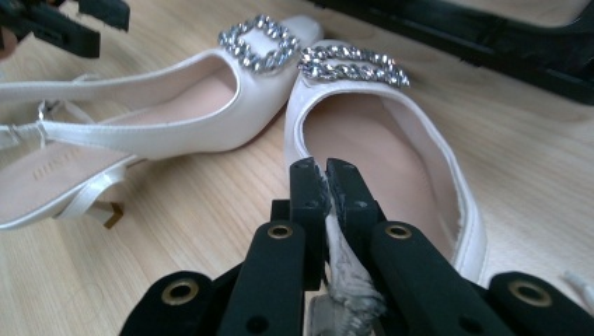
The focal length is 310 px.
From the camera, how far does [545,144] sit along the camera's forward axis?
15.7 cm

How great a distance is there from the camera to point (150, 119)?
21.5cm

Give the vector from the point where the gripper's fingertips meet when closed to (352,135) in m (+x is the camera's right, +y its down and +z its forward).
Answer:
(0.026, -0.027, 0.078)

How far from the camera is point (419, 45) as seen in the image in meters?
0.206

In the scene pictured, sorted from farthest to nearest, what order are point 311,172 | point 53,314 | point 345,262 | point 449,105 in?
1. point 53,314
2. point 449,105
3. point 311,172
4. point 345,262

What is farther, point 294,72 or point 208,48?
point 208,48

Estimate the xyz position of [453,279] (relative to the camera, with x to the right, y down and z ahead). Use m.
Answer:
(0.029, 0.021, 0.057)

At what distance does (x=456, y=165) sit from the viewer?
5.82 inches

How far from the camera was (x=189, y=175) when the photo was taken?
0.729ft

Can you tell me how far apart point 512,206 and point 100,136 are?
21.1cm

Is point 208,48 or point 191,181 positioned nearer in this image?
point 191,181

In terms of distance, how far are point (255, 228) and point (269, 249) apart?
126 millimetres

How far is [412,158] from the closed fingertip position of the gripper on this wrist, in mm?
86

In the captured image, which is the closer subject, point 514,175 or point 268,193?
point 514,175

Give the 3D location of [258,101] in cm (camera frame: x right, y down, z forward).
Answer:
(-2.4, -4.1, 19.0)

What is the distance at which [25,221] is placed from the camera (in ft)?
0.544

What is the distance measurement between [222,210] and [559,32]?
221mm

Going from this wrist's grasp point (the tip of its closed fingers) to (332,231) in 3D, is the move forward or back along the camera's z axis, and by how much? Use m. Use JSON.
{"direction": "back", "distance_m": 0.029}

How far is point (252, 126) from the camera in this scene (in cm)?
20.0

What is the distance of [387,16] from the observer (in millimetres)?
212

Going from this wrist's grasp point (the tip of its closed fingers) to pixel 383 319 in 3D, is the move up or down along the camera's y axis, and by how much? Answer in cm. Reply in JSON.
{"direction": "down", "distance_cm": 2.7}

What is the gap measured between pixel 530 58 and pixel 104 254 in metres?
0.298

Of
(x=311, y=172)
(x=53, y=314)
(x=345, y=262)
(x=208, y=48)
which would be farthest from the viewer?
(x=208, y=48)

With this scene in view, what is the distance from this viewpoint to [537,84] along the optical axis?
0.552 ft

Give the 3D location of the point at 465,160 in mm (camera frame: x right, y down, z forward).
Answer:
(93, -4, 166)

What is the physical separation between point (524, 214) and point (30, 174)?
10.63 inches

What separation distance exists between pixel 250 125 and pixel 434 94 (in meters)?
0.118
